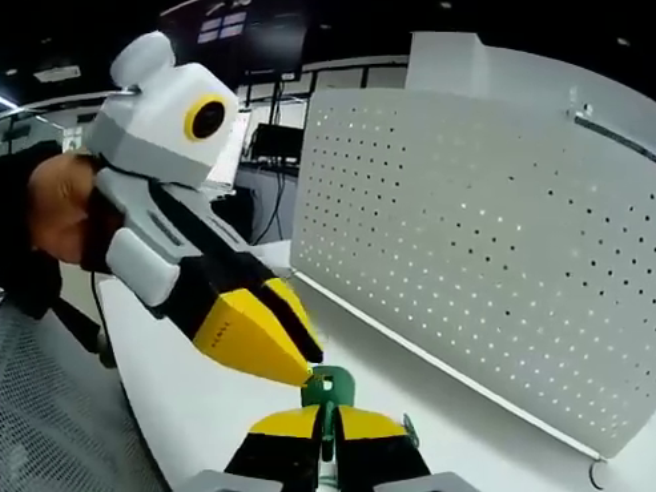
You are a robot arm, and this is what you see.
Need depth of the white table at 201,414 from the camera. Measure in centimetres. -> 23.9
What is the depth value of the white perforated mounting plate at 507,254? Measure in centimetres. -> 28.7
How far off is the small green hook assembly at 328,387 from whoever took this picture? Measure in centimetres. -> 11.0
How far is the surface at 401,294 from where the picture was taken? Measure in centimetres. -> 40.7
